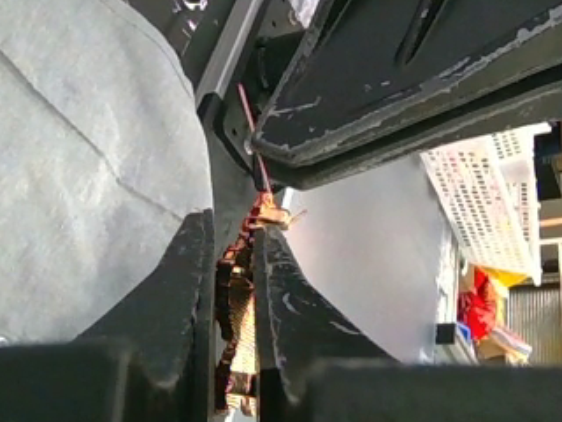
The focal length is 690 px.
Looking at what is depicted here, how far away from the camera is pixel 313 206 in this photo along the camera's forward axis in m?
0.651

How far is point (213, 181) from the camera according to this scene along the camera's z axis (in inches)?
19.84

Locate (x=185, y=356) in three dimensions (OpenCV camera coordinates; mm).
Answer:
(-10, 15, 73)

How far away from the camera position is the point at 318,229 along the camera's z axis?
655 mm

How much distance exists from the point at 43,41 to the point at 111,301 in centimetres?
15.1

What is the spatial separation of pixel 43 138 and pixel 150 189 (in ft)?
0.283

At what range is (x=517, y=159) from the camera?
1151mm

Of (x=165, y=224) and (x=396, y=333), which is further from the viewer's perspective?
(x=396, y=333)

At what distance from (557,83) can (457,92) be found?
0.086ft

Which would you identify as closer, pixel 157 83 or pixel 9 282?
pixel 9 282

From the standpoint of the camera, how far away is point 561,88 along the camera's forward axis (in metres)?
0.157

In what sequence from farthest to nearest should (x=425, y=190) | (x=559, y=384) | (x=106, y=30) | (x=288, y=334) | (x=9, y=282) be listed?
(x=425, y=190)
(x=106, y=30)
(x=9, y=282)
(x=288, y=334)
(x=559, y=384)

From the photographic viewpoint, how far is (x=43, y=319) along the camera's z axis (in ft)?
1.139

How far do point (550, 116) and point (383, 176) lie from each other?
666mm

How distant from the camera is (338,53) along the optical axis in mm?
158

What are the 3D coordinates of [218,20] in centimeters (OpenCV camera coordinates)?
(-5.1, -15.7, 55.1)

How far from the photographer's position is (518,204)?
1121 millimetres

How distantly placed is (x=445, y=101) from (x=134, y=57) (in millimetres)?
325

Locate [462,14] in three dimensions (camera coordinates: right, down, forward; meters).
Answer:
(0.041, -0.045, 0.154)

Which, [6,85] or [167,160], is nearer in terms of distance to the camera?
[6,85]

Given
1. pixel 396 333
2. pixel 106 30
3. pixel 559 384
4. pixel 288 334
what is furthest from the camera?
pixel 396 333

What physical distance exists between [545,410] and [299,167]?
0.405 ft

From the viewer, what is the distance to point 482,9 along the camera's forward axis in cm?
15.4
